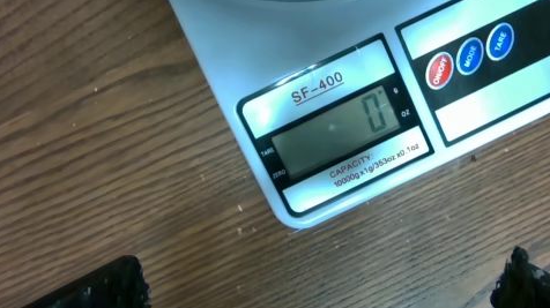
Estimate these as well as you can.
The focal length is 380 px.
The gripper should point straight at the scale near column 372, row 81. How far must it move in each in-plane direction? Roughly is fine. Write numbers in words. Right: nineteen millimetres, then up: twenty-seven millimetres.
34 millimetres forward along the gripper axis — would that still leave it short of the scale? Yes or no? Yes.
